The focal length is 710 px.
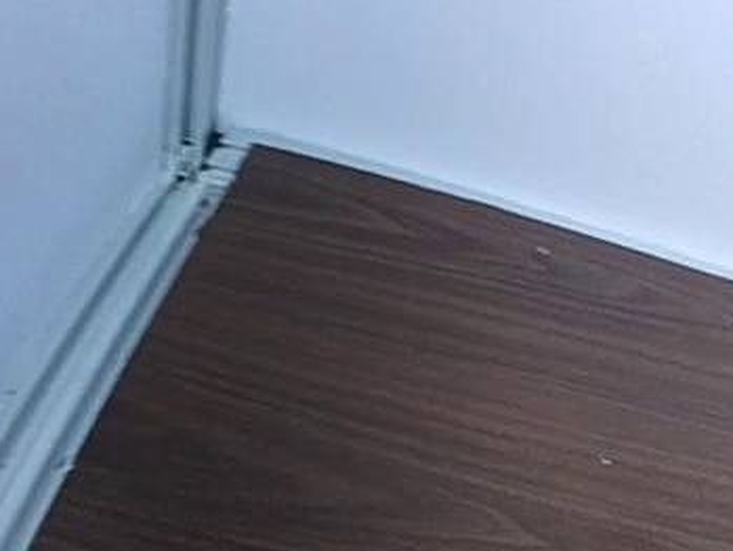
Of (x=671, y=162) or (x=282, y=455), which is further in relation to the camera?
(x=671, y=162)

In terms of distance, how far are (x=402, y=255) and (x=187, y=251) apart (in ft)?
0.402

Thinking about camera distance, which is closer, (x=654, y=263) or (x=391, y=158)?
(x=654, y=263)

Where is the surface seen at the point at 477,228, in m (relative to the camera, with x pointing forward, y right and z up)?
(0.446, 0.071, 0.030)

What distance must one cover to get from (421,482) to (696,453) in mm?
157

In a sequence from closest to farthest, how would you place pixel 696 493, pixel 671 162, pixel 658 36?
pixel 696 493
pixel 658 36
pixel 671 162

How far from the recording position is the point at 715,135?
43.8cm

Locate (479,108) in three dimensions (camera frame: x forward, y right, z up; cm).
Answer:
(46.1, 7.6, 11.2)

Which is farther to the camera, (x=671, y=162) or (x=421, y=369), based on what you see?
(x=671, y=162)

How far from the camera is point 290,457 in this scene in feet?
0.970

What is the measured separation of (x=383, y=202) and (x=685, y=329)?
209mm

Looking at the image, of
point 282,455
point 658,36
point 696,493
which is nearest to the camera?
point 282,455

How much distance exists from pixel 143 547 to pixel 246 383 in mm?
95

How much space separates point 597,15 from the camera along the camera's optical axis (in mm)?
406

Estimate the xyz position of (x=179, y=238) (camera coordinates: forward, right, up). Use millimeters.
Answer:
(387, -105, 21)

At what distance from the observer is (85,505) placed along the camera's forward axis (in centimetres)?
25.6

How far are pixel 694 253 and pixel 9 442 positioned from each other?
0.462 meters

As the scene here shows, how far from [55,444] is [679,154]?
0.420 m

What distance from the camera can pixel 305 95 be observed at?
0.477 metres

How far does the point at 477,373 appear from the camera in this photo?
0.353 meters

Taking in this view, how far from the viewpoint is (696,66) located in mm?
413

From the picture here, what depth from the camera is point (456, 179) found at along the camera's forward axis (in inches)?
19.56

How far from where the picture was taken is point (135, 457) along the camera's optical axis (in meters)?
0.278
